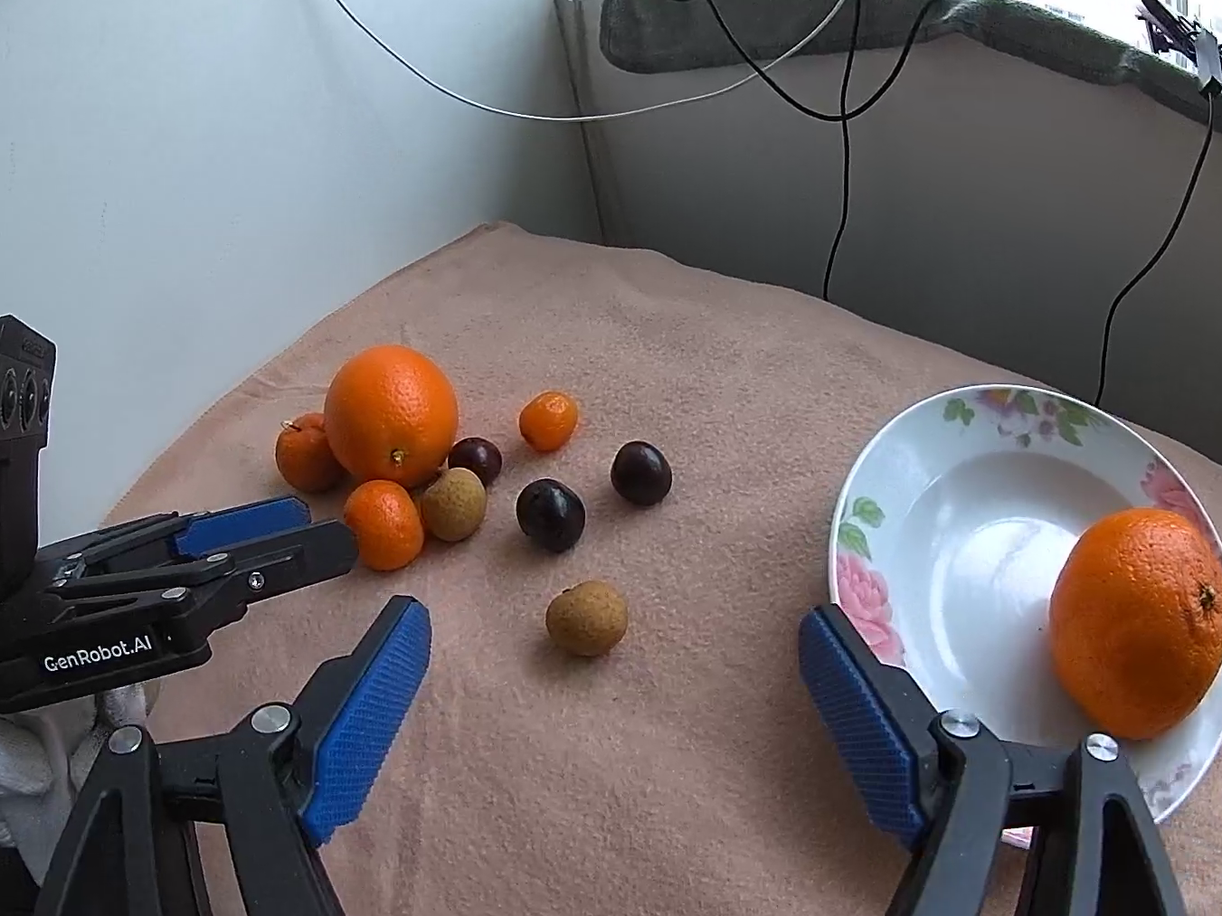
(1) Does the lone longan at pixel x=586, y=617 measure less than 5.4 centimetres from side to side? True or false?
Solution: True.
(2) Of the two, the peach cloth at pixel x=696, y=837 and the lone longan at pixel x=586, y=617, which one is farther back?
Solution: The more distant is the lone longan.
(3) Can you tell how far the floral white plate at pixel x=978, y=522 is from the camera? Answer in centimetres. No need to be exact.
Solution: It's about 18 centimetres away.
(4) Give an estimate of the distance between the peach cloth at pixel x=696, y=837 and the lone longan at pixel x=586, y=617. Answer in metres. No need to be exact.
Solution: Roughly 0.08 metres.
